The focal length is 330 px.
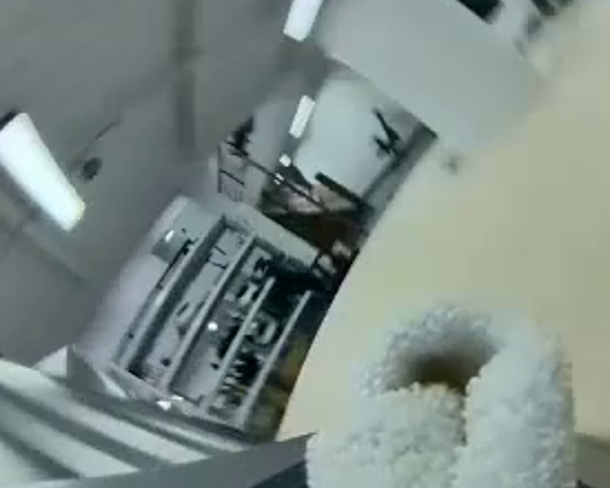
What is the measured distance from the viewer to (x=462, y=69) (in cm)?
29.6

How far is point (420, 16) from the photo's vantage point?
296 mm

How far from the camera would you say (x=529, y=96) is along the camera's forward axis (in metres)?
0.279

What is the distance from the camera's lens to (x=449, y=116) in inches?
12.99

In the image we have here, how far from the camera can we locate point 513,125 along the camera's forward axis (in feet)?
0.962

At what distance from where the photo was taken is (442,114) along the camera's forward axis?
334 millimetres

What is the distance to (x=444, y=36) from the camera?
293mm

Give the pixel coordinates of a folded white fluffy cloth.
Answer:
(444,484)

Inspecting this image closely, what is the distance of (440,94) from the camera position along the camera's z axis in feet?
1.050
